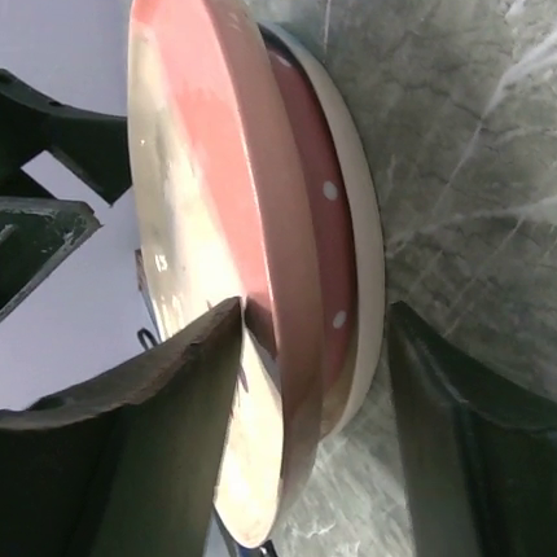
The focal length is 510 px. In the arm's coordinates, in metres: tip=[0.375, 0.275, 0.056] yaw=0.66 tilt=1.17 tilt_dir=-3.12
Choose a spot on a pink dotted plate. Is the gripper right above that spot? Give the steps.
Pink dotted plate: pixel (328, 237)
Going straight down, the gripper lands at: (424, 287)
Offset right in the image ~ -0.016 m
Offset up in the image ~ 0.016 m
Image right, in the arm's axes = (cos(yaw), sin(yaw)) = (cos(0.66), sin(0.66)) = (0.790, 0.613)
Image up, in the arm's axes = (-sin(yaw), cos(yaw)) = (-0.613, 0.790)
Move = offset right * image right + offset up * image up = -0.016 * (0.790, 0.613) + 0.016 * (-0.613, 0.790) = (-0.022, 0.003) m
Goal = tip + move = (0.375, 0.275) + (-0.022, 0.003) = (0.353, 0.278) m
Distance to move = sqrt((-0.022)**2 + 0.003**2) = 0.022 m
Lined up (within 0.02 m)? 0.022 >= 0.02, so no
